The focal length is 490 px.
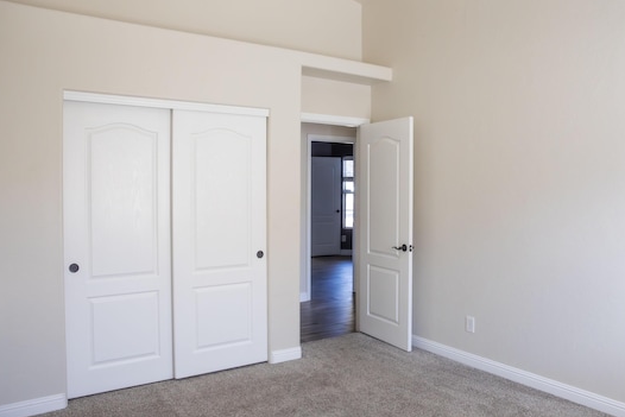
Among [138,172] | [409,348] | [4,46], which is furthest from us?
[409,348]

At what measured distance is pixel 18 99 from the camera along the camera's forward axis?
10.6 feet

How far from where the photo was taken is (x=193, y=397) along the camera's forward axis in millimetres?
3561

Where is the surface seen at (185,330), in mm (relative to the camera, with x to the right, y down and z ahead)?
(-996, 965, 3911)

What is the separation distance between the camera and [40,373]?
333cm

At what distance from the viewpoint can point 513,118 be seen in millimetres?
3679

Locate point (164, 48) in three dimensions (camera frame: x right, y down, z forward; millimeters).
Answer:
(-1117, -1215, 3698)

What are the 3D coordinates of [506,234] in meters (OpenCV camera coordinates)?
(1.53, 0.21, 3.77)

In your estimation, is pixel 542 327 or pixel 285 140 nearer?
pixel 542 327

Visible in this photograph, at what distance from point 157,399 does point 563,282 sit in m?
2.99

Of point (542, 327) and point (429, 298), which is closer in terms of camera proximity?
point (542, 327)

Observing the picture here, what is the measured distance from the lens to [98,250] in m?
3.60

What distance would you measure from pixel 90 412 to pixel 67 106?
6.87ft

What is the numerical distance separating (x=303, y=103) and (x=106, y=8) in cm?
186

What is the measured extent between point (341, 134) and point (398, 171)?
196 centimetres

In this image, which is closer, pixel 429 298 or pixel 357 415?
pixel 357 415

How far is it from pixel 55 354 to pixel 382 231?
2.87m

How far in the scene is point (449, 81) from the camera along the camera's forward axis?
4226 millimetres

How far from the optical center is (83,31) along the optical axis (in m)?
3.41

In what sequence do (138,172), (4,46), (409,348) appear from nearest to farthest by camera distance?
1. (4,46)
2. (138,172)
3. (409,348)

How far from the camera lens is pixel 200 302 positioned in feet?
13.1

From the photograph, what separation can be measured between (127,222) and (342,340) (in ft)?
7.78

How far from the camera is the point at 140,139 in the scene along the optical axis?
3740 millimetres
